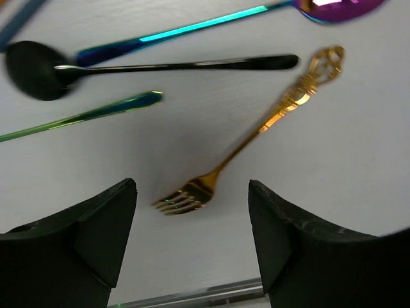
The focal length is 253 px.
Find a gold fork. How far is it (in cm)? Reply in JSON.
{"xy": [250, 138], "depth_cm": 21.1}
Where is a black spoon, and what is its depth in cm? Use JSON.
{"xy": [173, 64], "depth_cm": 18.0}
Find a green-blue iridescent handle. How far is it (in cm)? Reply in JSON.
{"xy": [83, 115], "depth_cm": 19.2}
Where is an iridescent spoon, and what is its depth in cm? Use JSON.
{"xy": [192, 29], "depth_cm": 17.0}
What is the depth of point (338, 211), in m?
0.257
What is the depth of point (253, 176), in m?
0.229
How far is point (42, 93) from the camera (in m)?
0.173
